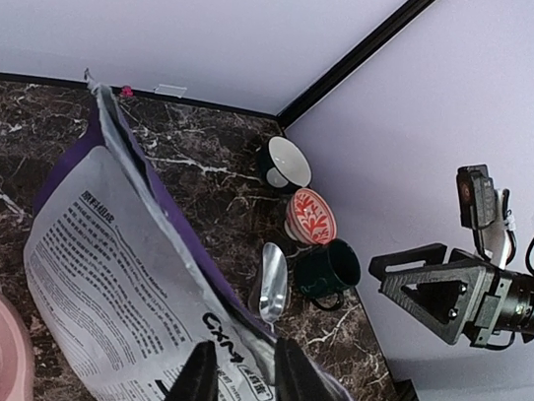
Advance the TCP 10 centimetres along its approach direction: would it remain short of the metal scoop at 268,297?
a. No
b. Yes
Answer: b
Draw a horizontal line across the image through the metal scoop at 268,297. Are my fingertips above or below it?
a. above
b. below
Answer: b
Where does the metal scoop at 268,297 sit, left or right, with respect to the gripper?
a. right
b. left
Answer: a
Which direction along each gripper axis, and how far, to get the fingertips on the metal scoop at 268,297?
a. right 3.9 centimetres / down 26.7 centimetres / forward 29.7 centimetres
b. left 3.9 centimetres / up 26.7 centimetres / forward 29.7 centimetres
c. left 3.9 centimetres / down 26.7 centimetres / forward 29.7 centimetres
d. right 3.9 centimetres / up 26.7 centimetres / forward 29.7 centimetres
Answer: a
